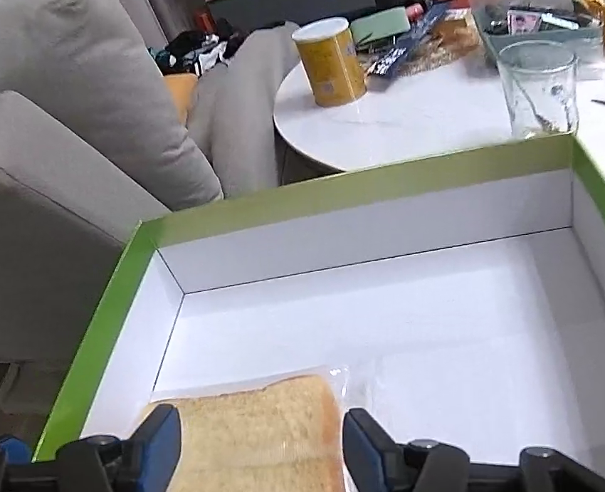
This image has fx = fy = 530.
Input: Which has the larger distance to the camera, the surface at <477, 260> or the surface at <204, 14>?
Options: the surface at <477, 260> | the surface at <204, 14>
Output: the surface at <204, 14>
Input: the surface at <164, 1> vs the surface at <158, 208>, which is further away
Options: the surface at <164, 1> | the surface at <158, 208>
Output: the surface at <164, 1>
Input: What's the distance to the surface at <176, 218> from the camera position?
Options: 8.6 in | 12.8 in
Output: 12.8 in
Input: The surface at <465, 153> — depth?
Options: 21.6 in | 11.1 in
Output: 11.1 in
